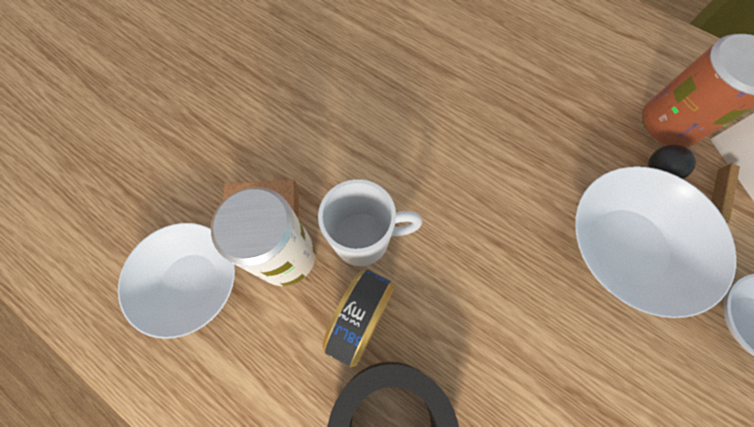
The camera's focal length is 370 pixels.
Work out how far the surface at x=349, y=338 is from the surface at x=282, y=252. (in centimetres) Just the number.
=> 9.0
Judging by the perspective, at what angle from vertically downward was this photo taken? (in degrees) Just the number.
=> 19
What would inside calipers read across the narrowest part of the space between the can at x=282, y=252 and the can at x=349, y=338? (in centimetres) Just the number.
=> 5.4
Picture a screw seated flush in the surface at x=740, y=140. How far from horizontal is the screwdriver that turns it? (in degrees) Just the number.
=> 0
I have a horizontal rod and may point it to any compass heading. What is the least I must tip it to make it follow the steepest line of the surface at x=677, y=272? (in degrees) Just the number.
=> 42
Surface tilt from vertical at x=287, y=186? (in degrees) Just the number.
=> 90
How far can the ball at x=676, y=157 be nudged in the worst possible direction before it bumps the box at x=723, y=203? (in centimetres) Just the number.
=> 4.2
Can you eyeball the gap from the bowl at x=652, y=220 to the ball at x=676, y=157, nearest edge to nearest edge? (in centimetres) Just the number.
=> 1.4
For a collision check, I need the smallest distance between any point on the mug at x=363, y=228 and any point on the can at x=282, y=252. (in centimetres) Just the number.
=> 1.6
